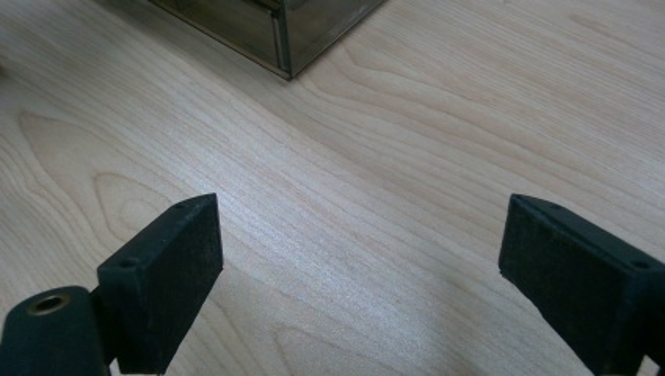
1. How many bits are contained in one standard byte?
Eight bits
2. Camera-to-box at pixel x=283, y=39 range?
5.6 inches
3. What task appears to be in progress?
No specific task is evident, as the gripper is open and is not holding anything.
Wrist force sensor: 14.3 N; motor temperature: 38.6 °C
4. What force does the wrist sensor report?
The wrist sensor reports a force of 14.3 N.
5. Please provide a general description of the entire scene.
The photo shows a light wood-grain surface viewed from above, with part of a transparent, smoky-toned box-like object at the top edge. Two dark gripper fingers extend into view from the lower left and lower right, with nothing held between them.
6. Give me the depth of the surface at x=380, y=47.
7.0 inches
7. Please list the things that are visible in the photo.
A wood-grain surface, a transparent box-like object and two dark gripper fingers are visible.
